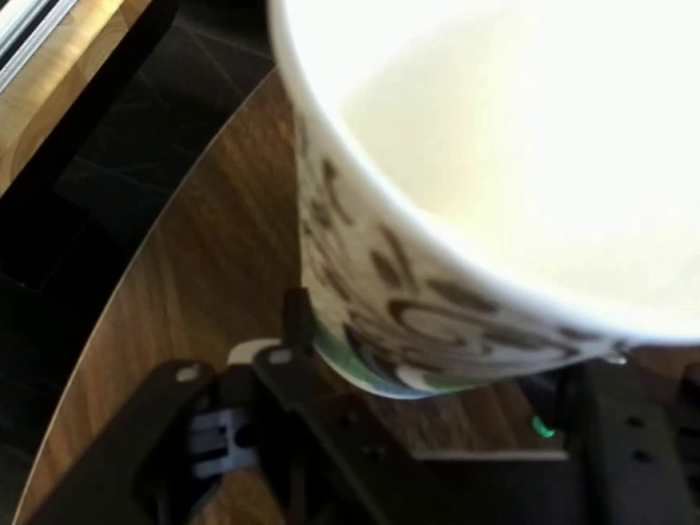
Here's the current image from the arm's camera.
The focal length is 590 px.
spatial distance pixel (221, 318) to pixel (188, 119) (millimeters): 1283
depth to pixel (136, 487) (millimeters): 84
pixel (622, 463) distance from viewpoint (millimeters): 89
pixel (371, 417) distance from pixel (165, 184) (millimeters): 1308
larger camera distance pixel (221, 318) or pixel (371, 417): pixel (221, 318)
